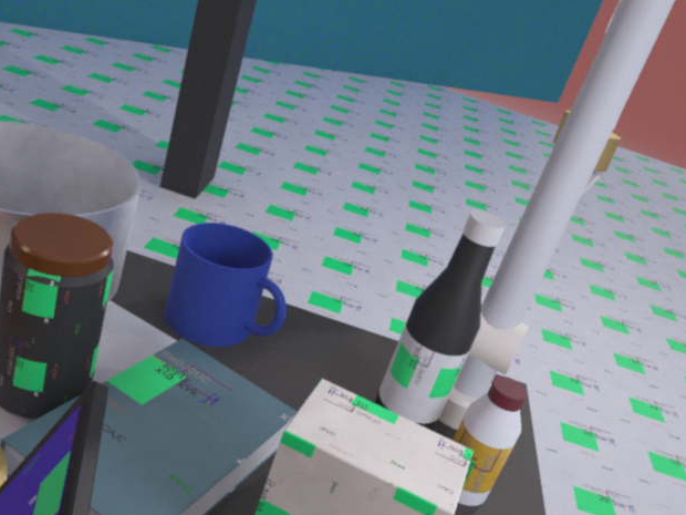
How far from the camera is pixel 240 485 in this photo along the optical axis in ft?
1.955

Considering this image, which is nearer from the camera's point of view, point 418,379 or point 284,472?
point 284,472

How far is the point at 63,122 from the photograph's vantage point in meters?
2.664

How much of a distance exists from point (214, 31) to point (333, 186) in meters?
0.861

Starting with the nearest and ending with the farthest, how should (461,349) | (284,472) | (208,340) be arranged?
1. (284,472)
2. (461,349)
3. (208,340)

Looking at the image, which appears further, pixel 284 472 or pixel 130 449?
pixel 130 449

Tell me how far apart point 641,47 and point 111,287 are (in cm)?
52.9

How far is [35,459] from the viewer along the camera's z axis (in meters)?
0.342

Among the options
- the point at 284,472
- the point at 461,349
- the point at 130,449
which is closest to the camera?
the point at 284,472

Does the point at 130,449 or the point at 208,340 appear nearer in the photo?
the point at 130,449

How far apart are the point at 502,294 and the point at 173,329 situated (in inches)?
12.68

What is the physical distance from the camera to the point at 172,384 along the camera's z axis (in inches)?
24.55

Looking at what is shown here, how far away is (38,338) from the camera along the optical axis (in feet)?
1.793

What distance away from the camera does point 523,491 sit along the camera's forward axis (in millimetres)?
691

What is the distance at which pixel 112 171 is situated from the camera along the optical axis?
79.1 cm

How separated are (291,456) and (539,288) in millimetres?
2311

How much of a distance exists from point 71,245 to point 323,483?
0.254 m

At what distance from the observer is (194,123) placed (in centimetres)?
232.9

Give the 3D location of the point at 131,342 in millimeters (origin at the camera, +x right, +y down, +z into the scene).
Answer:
(-198, 80, 707)

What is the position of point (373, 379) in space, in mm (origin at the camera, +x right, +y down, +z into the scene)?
(31, 125, 775)

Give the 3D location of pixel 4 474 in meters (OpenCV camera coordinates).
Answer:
(-0.222, 0.143, 0.497)

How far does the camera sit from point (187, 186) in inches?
95.35

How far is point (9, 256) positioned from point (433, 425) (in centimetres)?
38.1
